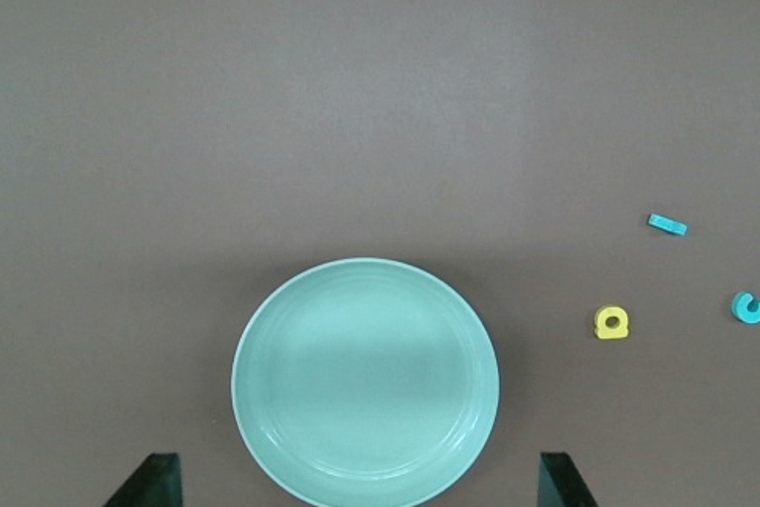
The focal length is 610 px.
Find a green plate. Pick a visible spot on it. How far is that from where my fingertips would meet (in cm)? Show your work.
Where the fingertips would meet: pixel (361, 466), depth ~ 16.4 cm
Green plate: pixel (365, 372), depth ~ 46.6 cm
Ahead = object depth - fingertip depth = 46.6 - 16.4 = 30.2 cm
Right of the fingertips ~ -1.6 cm
Down from the fingertips ~ 4.1 cm
Total distance = sqrt(ahead**2 + right**2 + down**2) = sqrt(30.2**2 + (-1.6)**2 + 4.1**2) = 30.5 cm
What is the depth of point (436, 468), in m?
0.464
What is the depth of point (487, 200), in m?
0.459
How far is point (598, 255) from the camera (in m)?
0.465
